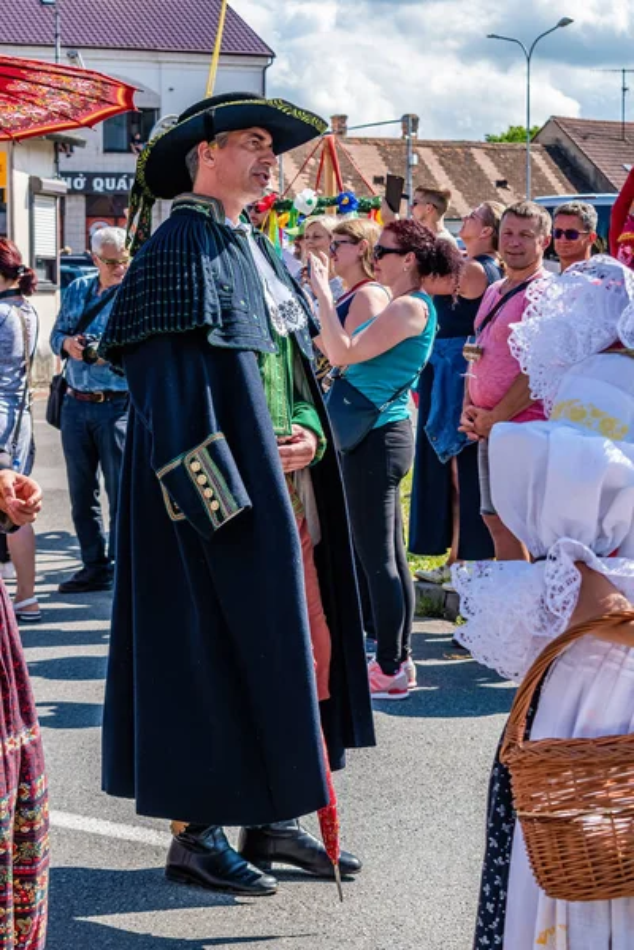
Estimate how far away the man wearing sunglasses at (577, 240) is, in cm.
686.7
